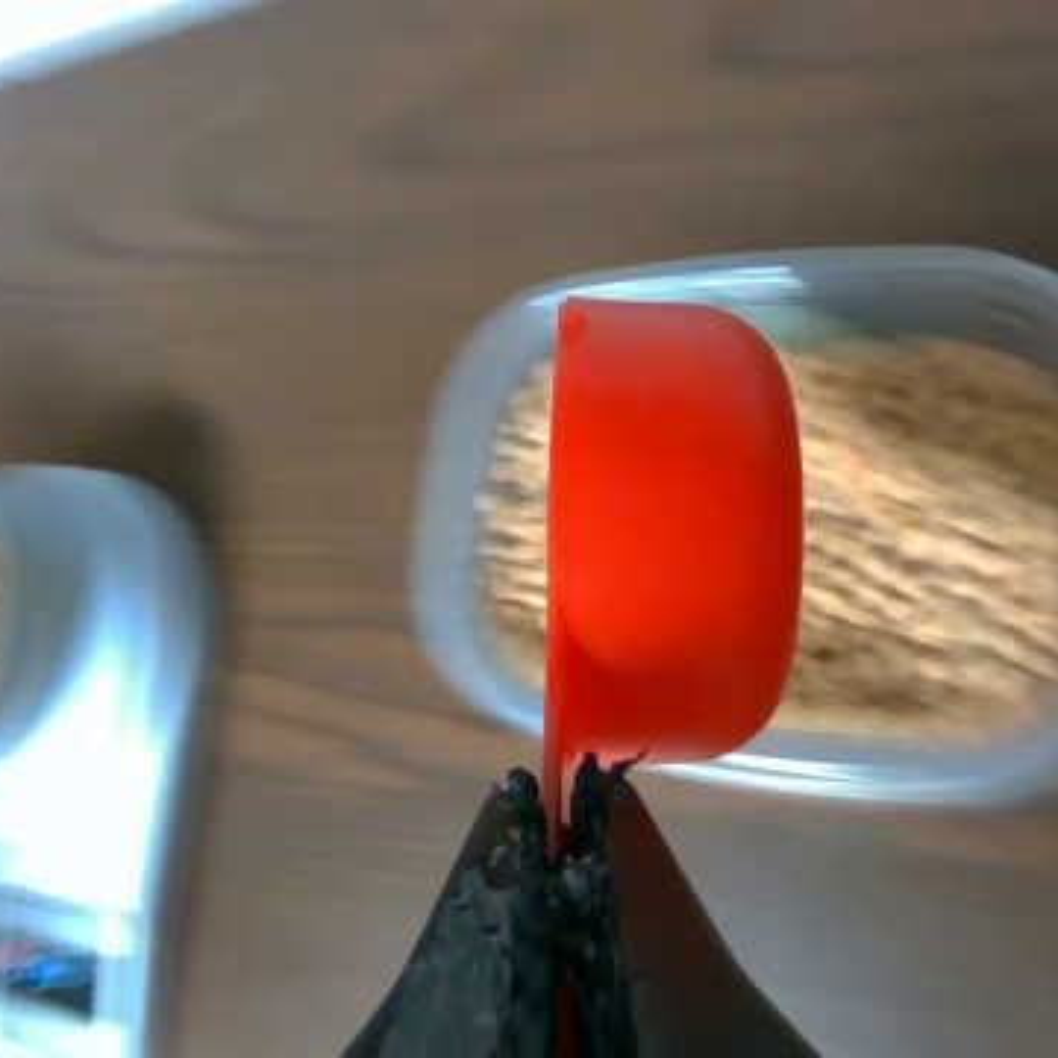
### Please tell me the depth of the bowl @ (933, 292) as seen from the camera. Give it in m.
0.213 m.

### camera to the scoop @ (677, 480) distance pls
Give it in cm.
10.6 cm.

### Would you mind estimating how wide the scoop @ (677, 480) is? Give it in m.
0.029 m.

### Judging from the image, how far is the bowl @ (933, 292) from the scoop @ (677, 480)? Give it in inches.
5.4 in.

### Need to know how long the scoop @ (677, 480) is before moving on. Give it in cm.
5.5 cm.

